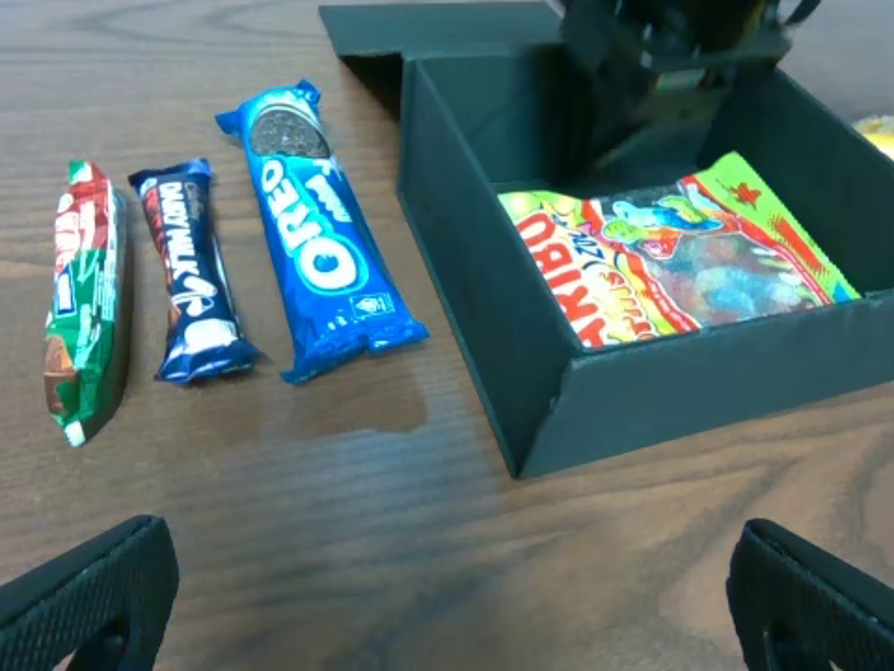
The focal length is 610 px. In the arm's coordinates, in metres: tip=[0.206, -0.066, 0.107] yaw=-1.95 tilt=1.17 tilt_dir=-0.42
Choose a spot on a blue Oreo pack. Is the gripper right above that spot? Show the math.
Blue Oreo pack: pixel (351, 317)
Where the gripper would land: below the image
Gap right in the image ≈ -0.029 m
Gap up in the image ≈ 0.123 m
Image right, in the arm's axes = (cos(yaw), sin(yaw)) = (cos(-1.95), sin(-1.95)) = (-0.370, -0.929)
Image up, in the arm's axes = (-sin(yaw), cos(yaw)) = (0.929, -0.370)
Move = gap right * image right + gap up * image up = -0.029 * (-0.370, -0.929) + 0.123 * (0.929, -0.370) = (0.125, -0.019) m
Target = tip + move = (0.206, -0.066) + (0.125, -0.019) = (0.331, -0.085) m
Distance to move = sqrt(0.125^2 + (-0.019)^2) = 0.126 m
Lined up (within 0.02 m)? 0.126 >= 0.02, so no
